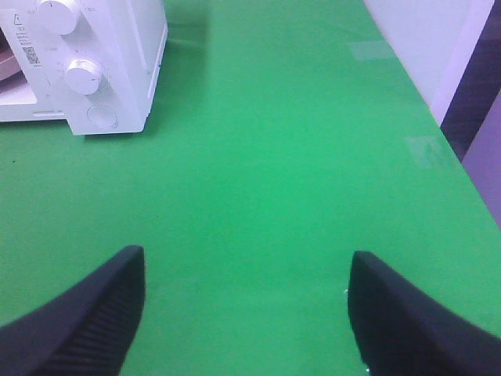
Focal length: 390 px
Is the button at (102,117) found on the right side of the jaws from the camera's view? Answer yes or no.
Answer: No
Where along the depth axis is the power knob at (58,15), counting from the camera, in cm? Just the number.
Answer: 38.5
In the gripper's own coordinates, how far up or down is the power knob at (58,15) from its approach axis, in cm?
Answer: up 7.9
